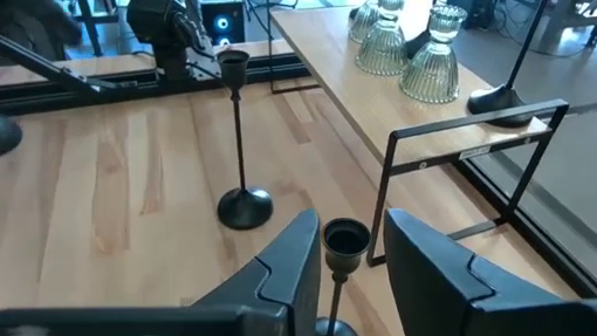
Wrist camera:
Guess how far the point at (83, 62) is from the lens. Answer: 0.754 metres.
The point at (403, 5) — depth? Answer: 0.435 metres.
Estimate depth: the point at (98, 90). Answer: 0.647 metres.
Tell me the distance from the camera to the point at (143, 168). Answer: 0.545 metres.
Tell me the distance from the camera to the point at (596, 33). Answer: 3.058 metres.
